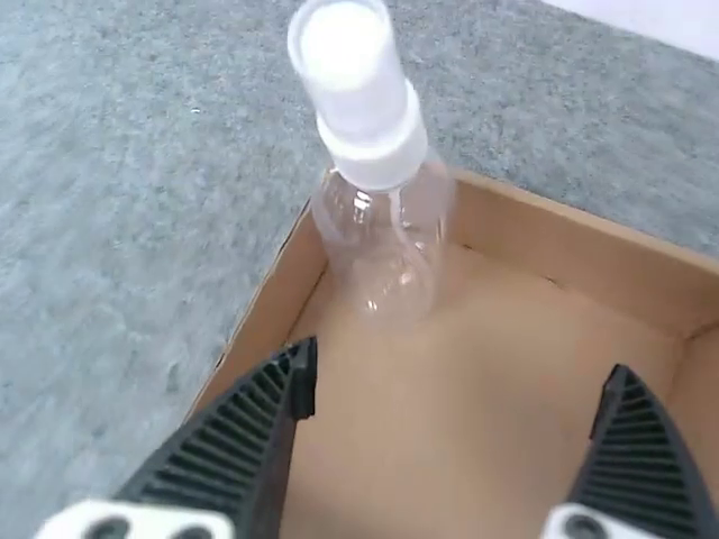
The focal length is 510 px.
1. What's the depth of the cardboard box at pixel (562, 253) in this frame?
198 millimetres
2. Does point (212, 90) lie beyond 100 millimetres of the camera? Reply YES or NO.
YES
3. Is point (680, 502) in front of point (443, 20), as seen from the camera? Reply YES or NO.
YES
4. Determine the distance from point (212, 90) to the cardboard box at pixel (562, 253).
201 millimetres
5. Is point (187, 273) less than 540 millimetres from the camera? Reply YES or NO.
YES
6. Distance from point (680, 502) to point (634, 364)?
139 millimetres
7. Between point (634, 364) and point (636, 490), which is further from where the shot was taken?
Point (634, 364)
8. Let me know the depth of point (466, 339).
212 millimetres
